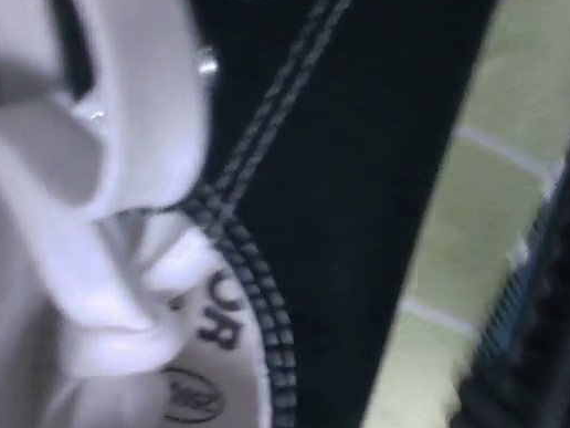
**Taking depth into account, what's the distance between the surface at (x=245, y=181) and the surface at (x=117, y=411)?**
57 mm

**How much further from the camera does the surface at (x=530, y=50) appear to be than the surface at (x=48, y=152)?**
Looks like 56 mm.

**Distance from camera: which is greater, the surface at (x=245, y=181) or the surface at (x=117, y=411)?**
That's the surface at (x=117, y=411).

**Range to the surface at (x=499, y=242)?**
190 mm from the camera.

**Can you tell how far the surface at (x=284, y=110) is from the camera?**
Around 129 mm.

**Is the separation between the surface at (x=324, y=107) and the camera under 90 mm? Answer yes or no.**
no

